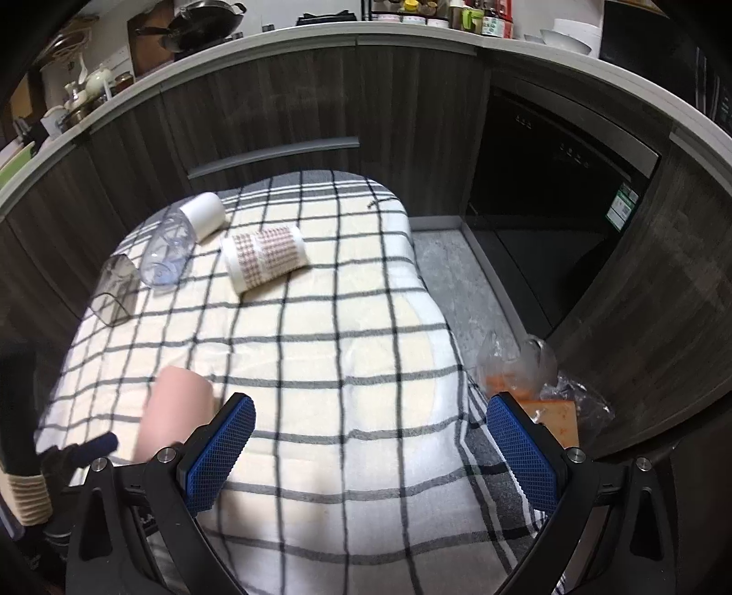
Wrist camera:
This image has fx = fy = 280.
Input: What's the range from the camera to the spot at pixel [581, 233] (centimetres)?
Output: 45.6 centimetres.
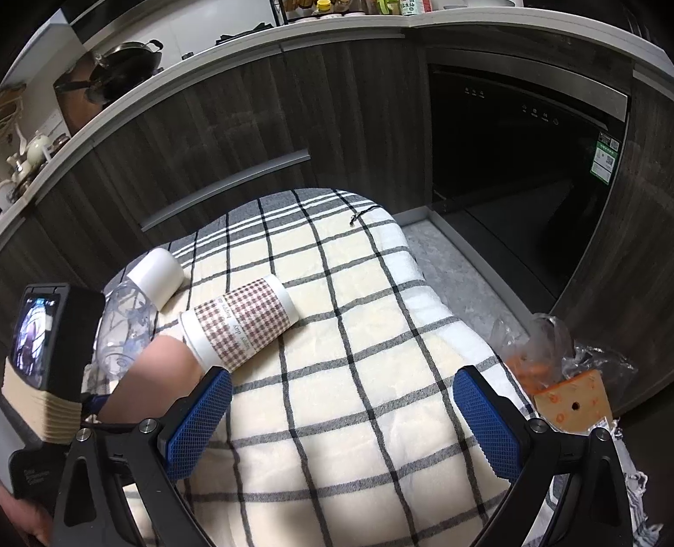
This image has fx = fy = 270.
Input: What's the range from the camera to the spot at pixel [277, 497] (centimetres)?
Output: 14.4 centimetres.
